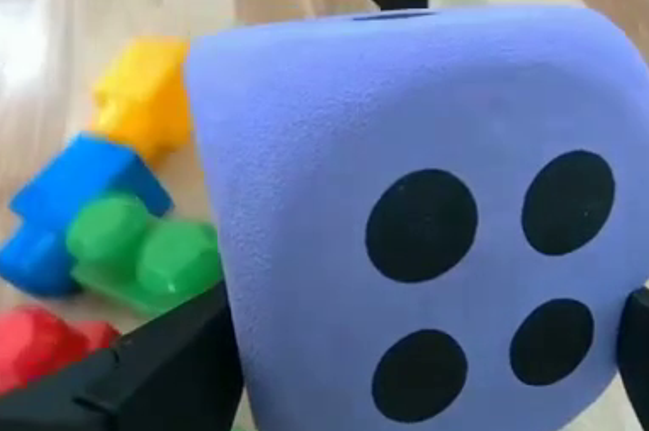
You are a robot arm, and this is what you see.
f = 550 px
Starting at the purple die near column 435, row 143 in the picture, which direction, right or left, leads horizontally to the blue brick near column 99, row 168?
A: right
B: left
Answer: B: left
Using pixel coordinates with the origin at the top-left corner, does the lime-green brick near column 148, row 263 have a larger x value than the purple die near column 435, row 143?
A: no
B: yes
Answer: A: no
If a flash went off at the camera, which object would its light reach first, the purple die near column 435, row 143 or the lime-green brick near column 148, row 263?
A: the lime-green brick
B: the purple die
Answer: B: the purple die
For a person standing where the camera is and facing the same way, which hand, right or left, is farther from the lime-green brick near column 148, row 263?
A: left
B: right
Answer: B: right
